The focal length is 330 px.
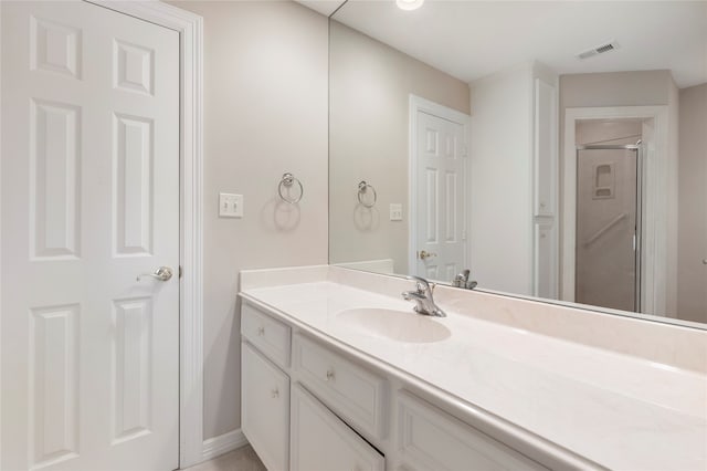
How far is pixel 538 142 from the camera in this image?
107 centimetres

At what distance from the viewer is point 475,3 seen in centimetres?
127

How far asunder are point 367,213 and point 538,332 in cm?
107

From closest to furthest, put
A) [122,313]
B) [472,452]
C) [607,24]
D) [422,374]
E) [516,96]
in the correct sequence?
[472,452]
[422,374]
[607,24]
[516,96]
[122,313]

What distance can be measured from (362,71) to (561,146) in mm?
1259

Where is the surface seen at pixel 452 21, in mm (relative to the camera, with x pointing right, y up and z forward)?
(417, 902, 1376)

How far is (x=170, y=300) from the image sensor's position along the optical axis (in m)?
1.48

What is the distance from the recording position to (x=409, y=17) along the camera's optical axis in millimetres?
1553

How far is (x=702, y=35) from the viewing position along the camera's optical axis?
2.49 feet

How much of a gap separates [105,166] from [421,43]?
147 centimetres

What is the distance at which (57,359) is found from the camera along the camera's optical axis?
125cm

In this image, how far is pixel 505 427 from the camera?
0.53m

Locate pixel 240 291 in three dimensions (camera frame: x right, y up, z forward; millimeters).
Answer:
(-567, -280, 1634)

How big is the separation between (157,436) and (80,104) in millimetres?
1428

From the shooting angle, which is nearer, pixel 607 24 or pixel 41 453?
pixel 607 24

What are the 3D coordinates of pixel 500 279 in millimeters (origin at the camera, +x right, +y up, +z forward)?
(524, -155, 1158)

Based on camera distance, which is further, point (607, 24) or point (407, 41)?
point (407, 41)

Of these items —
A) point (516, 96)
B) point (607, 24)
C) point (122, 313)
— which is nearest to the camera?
point (607, 24)

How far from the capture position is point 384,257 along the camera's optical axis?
1708 millimetres

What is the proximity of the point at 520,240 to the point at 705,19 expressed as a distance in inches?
26.6

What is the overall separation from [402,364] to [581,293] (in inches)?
23.5

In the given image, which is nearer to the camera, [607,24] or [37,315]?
[607,24]

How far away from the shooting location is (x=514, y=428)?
0.52 metres
